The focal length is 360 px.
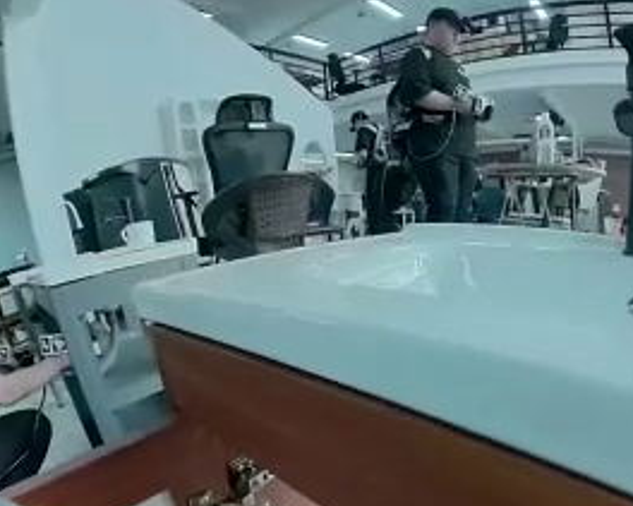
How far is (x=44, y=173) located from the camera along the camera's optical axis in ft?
7.921

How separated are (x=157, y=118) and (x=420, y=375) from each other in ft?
13.458

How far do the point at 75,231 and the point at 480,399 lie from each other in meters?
2.945

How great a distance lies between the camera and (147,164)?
242.1cm

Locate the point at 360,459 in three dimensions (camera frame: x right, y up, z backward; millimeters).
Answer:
(17, -74, -117)

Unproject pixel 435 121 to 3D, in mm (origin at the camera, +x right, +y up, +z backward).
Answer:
(620, 727, -2012)

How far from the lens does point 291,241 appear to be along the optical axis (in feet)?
5.226

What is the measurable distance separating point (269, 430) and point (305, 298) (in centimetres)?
6.8

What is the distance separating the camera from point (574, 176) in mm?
1348

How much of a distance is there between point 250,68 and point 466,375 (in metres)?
5.080

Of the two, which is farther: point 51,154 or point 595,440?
point 51,154

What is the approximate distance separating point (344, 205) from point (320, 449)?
527.3 cm

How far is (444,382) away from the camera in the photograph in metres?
0.091

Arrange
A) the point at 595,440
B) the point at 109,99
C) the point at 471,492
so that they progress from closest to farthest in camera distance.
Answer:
the point at 595,440 < the point at 471,492 < the point at 109,99

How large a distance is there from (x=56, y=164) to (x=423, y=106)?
2633 millimetres

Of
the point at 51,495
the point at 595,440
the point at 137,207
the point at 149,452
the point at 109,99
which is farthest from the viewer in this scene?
the point at 109,99

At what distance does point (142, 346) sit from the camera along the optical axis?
1.237 meters

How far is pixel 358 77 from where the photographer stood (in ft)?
23.695

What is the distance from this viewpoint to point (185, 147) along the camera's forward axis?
12.403 ft

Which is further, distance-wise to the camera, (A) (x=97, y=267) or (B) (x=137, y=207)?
(B) (x=137, y=207)

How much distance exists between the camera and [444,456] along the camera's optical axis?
9.2cm

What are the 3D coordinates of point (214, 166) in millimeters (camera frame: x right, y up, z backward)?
(-490, 440, -1847)

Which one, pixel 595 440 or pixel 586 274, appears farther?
pixel 586 274
